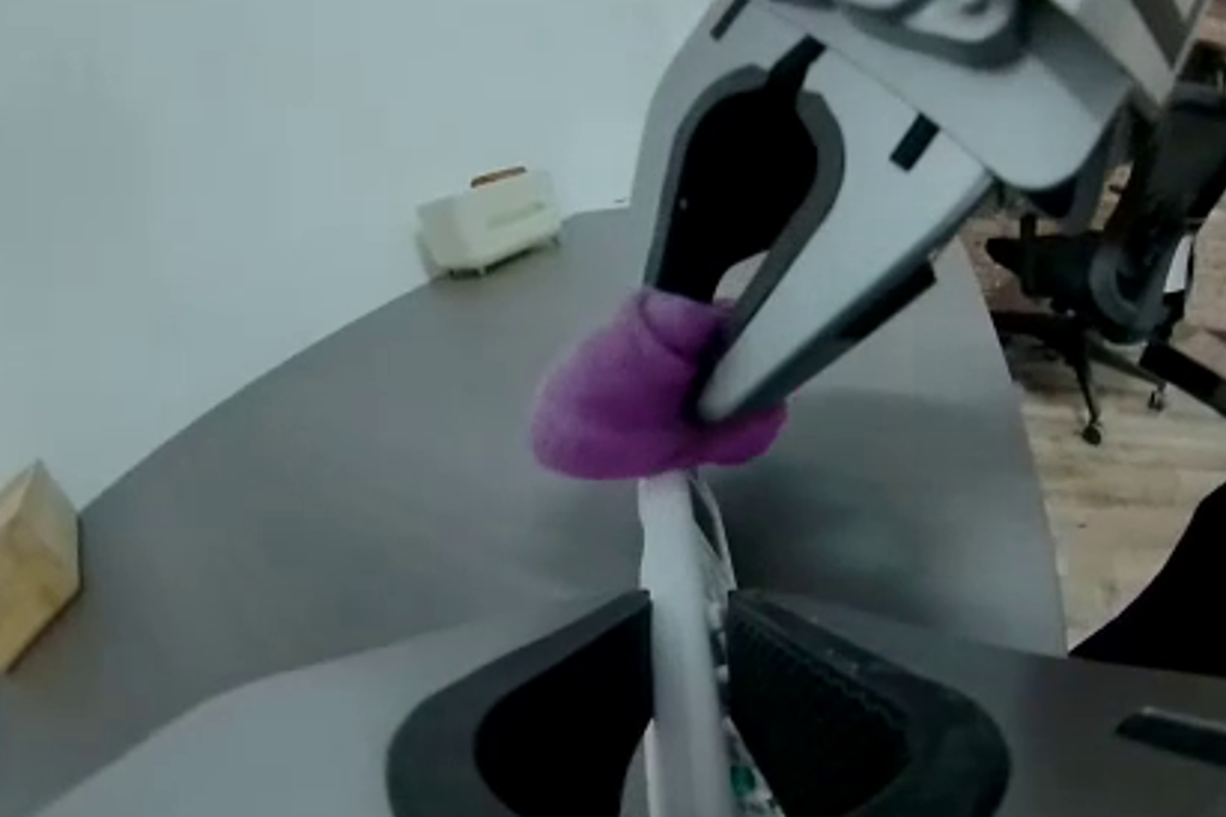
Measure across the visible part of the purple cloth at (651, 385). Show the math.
Physical size ≈ 5.3 cm
Endpoints: (638, 290), (664, 473)
Size in the image = √((664 − 638)² + (473 − 290)²) = 185 px
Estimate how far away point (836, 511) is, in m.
0.18
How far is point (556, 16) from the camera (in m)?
0.86
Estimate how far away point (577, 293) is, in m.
0.48
